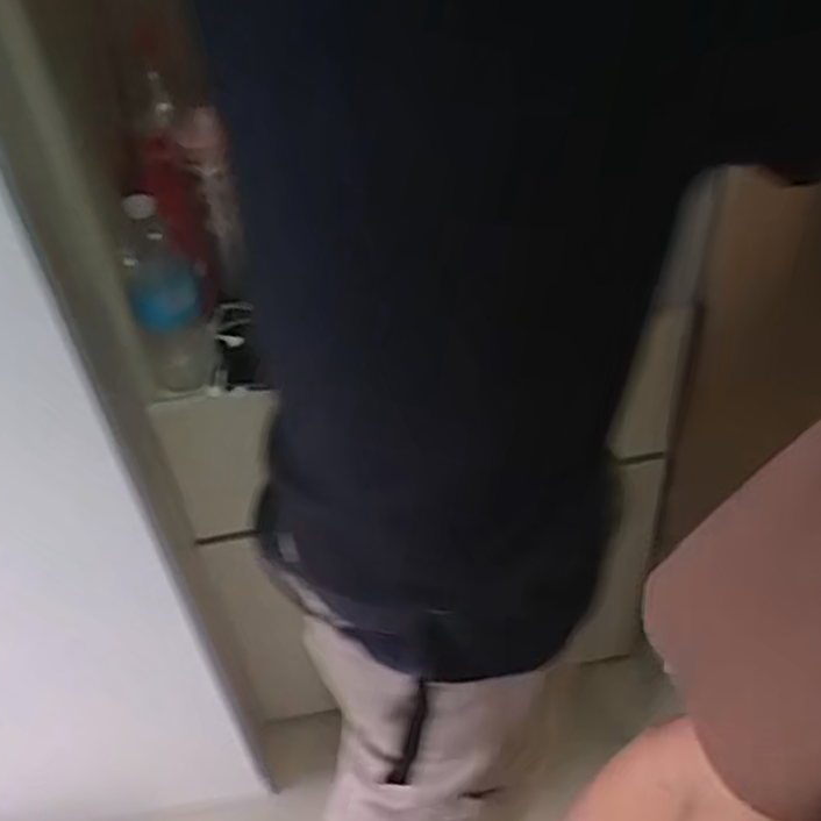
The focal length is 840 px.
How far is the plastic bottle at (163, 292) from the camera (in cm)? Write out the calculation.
Endpoints: (139, 190), (190, 392)
Real span ≈ 24.5 cm
Span in the image = √((190 - 139)² + (392 - 190)²) = 208 px
Distance = focal length · real span / span in the image = 840 · 24.5 / 208 = 98.9 cm
